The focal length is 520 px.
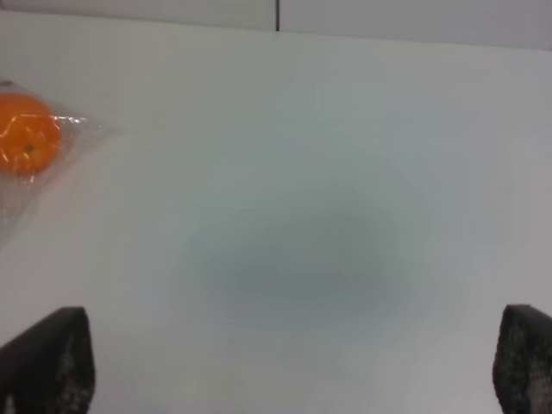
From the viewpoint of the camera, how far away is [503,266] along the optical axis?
43.1cm

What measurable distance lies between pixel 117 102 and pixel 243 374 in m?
0.35

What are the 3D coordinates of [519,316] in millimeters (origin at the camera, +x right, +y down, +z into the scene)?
(51, 22, 109)

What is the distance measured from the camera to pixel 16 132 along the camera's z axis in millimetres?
469

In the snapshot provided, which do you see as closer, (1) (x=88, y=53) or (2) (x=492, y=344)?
(2) (x=492, y=344)

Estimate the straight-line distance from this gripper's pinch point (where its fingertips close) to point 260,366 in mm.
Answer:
269

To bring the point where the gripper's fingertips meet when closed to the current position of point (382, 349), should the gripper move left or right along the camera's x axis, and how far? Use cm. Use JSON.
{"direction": "right", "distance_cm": 7.5}

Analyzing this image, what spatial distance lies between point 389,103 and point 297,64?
0.13 m

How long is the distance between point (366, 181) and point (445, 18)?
266 mm

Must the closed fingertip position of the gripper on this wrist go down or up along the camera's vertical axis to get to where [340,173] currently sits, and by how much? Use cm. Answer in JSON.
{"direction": "up", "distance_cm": 6.6}

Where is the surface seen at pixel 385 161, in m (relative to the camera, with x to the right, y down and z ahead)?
(0.110, -0.048, 0.513)

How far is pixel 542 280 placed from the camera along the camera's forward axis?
42.2 cm

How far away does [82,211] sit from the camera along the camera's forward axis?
1.587ft

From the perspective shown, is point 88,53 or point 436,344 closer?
point 436,344

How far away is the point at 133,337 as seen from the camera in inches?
15.58

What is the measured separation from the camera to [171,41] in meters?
0.66

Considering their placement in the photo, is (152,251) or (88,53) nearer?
(152,251)

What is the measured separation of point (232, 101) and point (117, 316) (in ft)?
0.92

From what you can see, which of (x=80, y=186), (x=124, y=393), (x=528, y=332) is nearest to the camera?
(x=528, y=332)

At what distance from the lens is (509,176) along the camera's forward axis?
498mm

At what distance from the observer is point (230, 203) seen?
48.3 cm

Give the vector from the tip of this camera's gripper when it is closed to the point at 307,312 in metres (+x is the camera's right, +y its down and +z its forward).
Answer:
(0.021, 0.049, 0.285)

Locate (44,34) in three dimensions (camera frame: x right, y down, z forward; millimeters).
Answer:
(-289, -222, 661)

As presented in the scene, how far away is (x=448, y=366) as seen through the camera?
0.38m

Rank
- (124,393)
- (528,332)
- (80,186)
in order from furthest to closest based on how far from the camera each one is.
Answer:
(80,186), (124,393), (528,332)

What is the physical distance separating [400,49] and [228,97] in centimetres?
22.5

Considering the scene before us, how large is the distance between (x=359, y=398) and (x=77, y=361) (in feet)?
0.94
